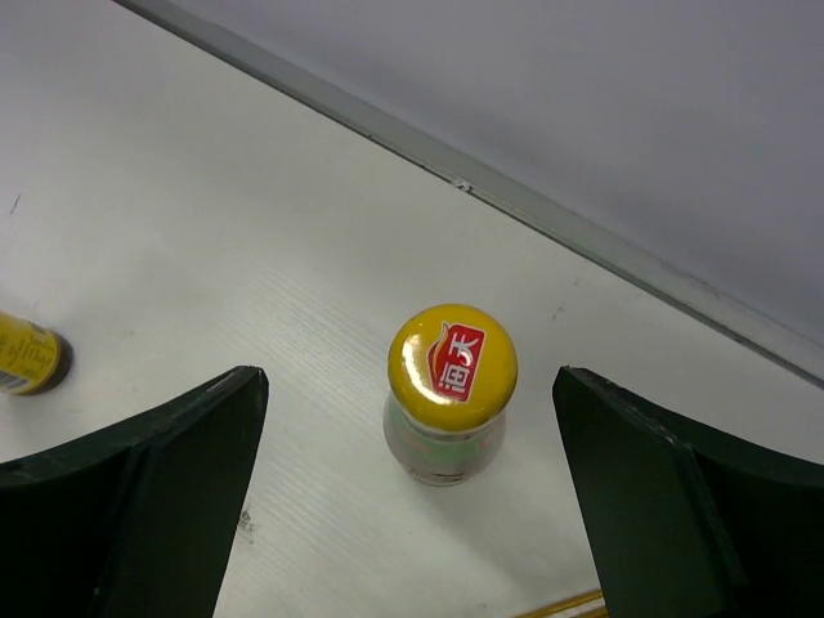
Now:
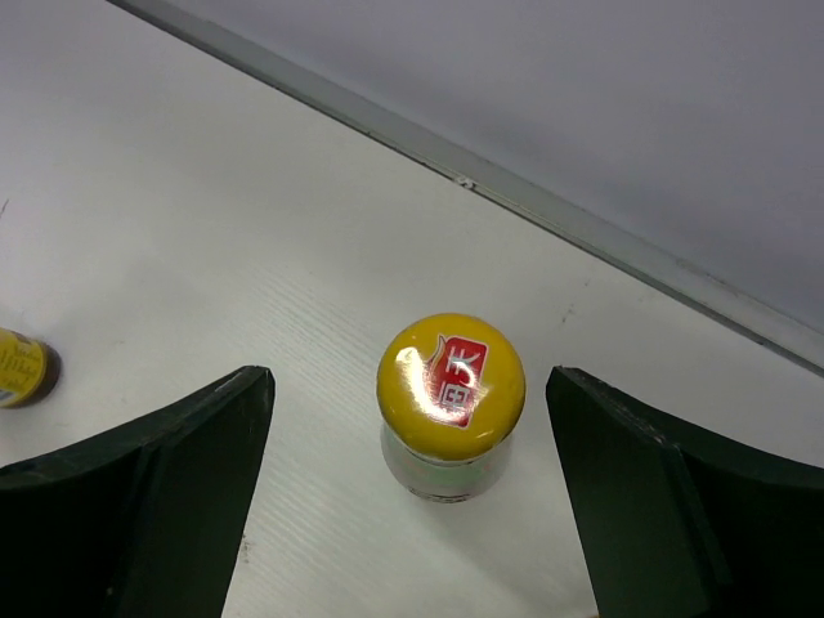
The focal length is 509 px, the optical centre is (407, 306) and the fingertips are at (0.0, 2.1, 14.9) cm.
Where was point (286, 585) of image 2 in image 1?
[289, 564]
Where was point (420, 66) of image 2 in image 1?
[419, 72]
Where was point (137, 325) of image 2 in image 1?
[146, 317]
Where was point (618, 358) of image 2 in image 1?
[607, 353]
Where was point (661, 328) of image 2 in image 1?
[646, 326]
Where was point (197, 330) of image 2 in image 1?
[204, 323]
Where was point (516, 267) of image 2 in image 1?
[511, 265]
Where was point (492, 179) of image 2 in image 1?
[488, 183]
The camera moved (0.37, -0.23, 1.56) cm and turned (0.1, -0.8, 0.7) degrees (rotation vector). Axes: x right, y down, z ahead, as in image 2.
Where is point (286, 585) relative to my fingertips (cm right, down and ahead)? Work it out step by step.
Same point in image 1: (289, 564)
Lens distortion: small
Corrected for the turn = (289, 564) rotated by (-0.1, 0.8, -0.7) degrees = (300, 566)
Disparity in y = 566 − 585 = -19 px
Pixels from centre = 566 − 306 = 260 px
Depth = (focal length × move down − pixels from centre × move ahead) ÷ disparity = (509 × (-0.23) − 260 × 1.56) ÷ (-19) = (-117.07 − 405.6) ÷ (-19) = -522.67 ÷ (-19) = 27.5 cm
Right of the camera = (x − centre x) × depth ÷ focal length = (286 − 407) × 27.5 ÷ 509 = -6.5 cm
Down from the camera = (y − centre y) × depth ÷ focal length = (585 − 306) × 27.5 ÷ 509 = 15.1 cm
From the fingertips = (right, down, depth) − fingertips = (-6.5, 15.1, 27.5) − (0.0, 2.1, 14.9) = (-6.5, 13.0, 12.6) cm
Between the fingers? no
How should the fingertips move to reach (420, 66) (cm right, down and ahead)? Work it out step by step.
Same point in image 1: (419, 72)
Lens distortion: small
Corrected for the turn = (419, 72) rotated by (-0.1, 0.8, -0.7) degrees = (423, 73)
Disparity in y = 73 − 66 = 7 px, too small to triangulate
Depth ≈ 33.4 cm
Right of the camera ≈ 0.8 cm
Down from the camera ≈ -15.9 cm
From the fingertips = (right, down, depth) − fingertips = (0.8, -15.9, 33.4) − (0.0, 2.1, 14.9) = (0.8, -18.0, 18.5) cm
Between the fingers? no
